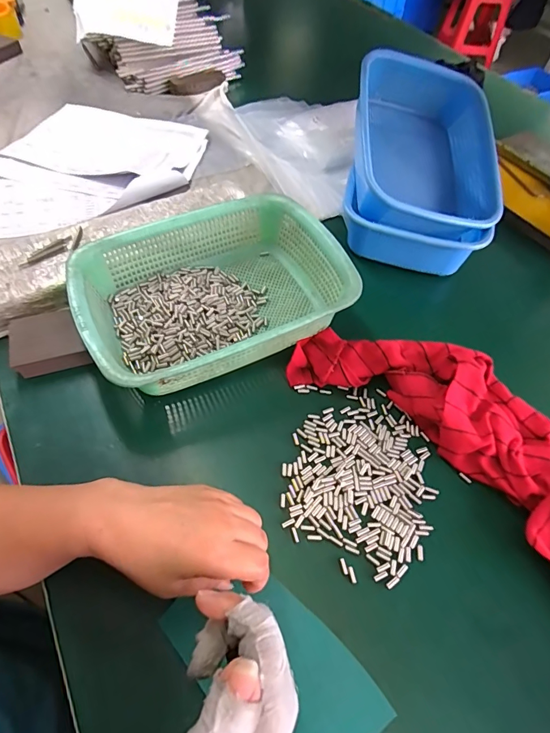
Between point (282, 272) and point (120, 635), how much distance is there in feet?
1.424

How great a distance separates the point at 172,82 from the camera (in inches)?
33.72

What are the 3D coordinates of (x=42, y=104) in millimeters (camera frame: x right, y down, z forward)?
(-442, -499, 779)

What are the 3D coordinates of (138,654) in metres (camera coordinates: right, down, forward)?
(-0.106, 0.224, 0.318)

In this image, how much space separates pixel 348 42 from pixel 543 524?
58.92 inches

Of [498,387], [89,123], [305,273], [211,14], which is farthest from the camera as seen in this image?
[211,14]

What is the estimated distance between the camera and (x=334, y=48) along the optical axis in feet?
4.325

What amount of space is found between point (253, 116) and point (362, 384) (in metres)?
0.648

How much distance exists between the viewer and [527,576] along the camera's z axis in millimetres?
372

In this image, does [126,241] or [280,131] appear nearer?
[126,241]

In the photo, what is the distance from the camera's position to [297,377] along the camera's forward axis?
18.72 inches

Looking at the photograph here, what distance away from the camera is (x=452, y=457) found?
1.382 ft

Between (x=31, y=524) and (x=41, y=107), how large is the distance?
0.799 m

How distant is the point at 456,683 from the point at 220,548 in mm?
219

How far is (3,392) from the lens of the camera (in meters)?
0.442

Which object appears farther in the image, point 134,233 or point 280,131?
point 280,131

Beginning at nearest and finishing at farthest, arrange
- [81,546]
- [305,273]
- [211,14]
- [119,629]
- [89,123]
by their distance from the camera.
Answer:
[81,546] < [119,629] < [305,273] < [89,123] < [211,14]

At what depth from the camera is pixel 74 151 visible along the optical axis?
69.2 cm

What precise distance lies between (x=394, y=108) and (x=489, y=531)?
2.106 ft

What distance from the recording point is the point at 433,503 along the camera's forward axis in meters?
0.405

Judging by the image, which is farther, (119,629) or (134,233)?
(134,233)

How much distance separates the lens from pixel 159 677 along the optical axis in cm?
30.8

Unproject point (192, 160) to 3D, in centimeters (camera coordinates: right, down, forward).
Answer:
(-14.4, -35.7, 71.1)
